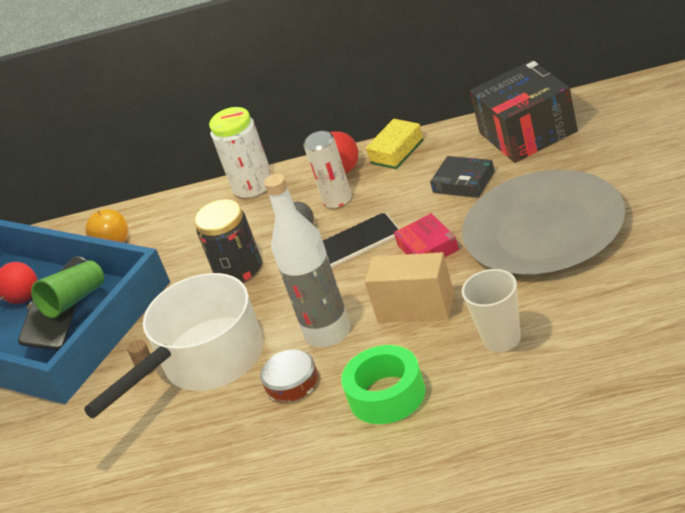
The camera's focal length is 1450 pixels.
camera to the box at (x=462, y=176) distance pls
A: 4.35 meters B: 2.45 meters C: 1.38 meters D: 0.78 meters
B
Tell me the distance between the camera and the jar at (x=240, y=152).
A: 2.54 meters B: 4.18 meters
A
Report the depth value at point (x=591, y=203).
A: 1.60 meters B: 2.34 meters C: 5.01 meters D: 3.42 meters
B
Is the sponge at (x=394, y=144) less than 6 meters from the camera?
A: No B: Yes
B
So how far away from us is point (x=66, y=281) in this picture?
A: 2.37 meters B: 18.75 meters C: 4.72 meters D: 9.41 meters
A
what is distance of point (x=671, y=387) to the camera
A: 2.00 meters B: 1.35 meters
A
